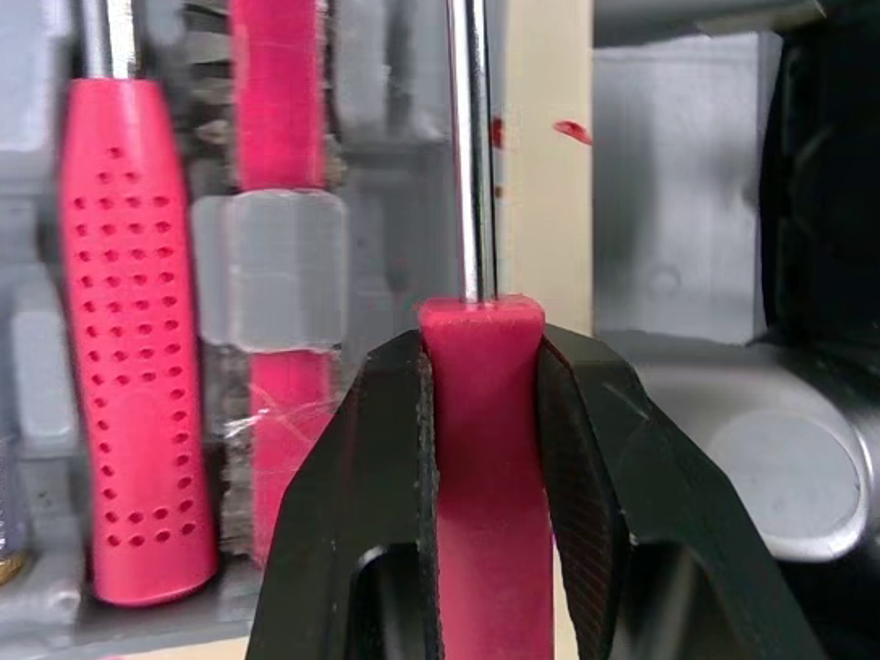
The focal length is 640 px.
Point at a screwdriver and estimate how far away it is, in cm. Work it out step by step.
Pixel: (122, 196)
Edge pixels: (65, 255), (188, 244)
Size in pixels = √((188 - 65)² + (255 - 244)²) = 123 px
Actual size ≈ 2.1 cm
Distance from the camera = focal length · actual size / size in pixels = 640 · 2.1 / 123 = 10.9 cm
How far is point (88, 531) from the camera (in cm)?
12.4
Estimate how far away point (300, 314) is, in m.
0.121
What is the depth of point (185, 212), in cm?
11.6
